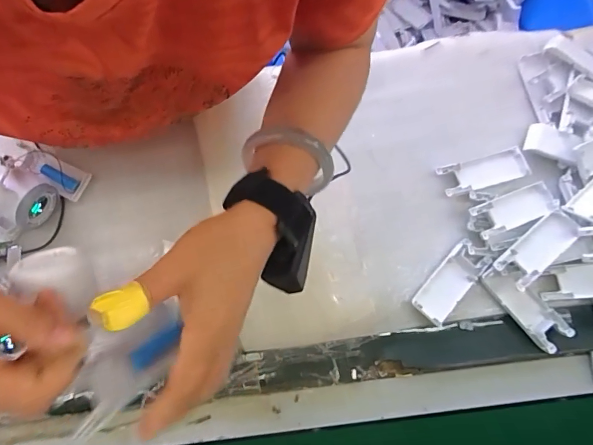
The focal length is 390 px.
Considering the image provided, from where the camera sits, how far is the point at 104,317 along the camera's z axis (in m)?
0.19

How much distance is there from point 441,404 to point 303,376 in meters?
0.15

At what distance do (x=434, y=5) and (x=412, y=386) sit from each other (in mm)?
743

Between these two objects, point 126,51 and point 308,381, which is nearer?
point 126,51

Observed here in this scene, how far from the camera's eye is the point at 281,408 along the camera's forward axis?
444mm

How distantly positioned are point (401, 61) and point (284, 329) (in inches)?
15.34

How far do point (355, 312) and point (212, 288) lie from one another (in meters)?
0.27

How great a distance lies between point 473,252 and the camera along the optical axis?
19.84 inches

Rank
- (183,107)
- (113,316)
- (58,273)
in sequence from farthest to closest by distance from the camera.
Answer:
(183,107), (58,273), (113,316)

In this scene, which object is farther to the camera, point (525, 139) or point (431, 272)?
point (525, 139)

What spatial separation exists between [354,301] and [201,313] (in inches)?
10.75

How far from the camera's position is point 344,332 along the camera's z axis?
0.47m

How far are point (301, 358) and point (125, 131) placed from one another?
0.31 m

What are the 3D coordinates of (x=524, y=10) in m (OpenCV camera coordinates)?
(0.417, -0.399, 0.806)

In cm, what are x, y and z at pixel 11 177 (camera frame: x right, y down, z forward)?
(-31.2, -4.9, 38.0)

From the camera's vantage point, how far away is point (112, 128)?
0.30 metres

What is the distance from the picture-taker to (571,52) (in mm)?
564

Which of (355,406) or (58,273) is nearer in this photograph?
(58,273)

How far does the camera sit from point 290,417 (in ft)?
1.46

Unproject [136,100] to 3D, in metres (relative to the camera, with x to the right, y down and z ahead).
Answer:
(-0.126, -0.095, 0.288)

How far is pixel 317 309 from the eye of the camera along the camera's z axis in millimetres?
464

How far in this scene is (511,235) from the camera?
0.51m

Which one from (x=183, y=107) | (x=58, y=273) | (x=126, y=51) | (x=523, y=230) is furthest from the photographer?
(x=523, y=230)
